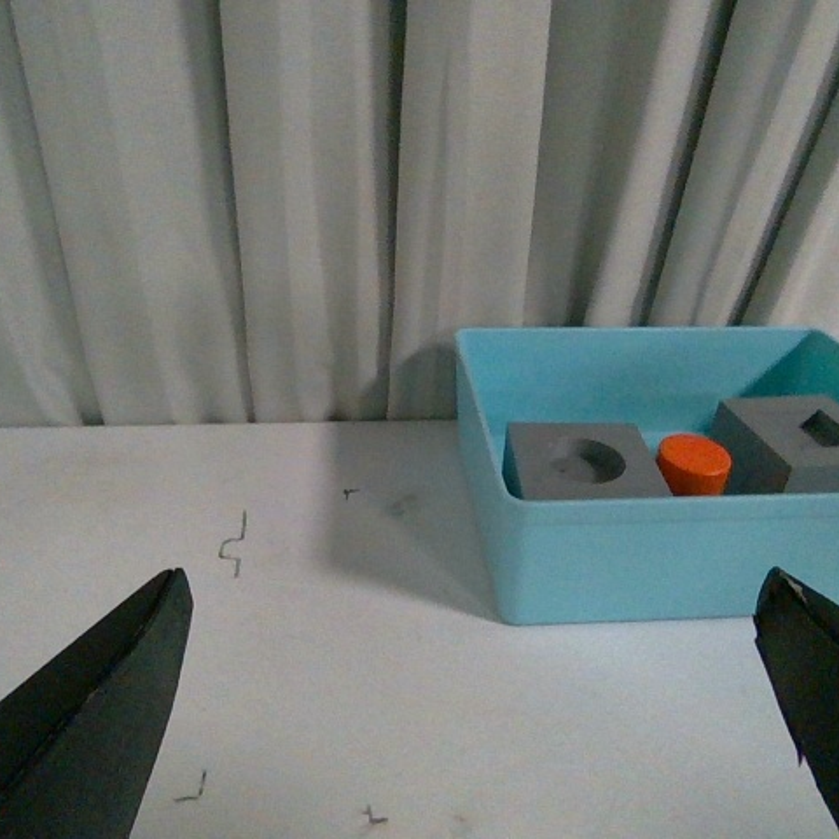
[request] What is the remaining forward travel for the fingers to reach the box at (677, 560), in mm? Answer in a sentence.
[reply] The forward offset of the box at (677, 560) from the gripper's fingertips along the approach axis is 232 mm.
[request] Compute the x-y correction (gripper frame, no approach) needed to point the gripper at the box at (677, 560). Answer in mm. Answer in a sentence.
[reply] The in-plane displacement from the gripper axis to the box at (677, 560) amounts to 153 mm right and 196 mm down.
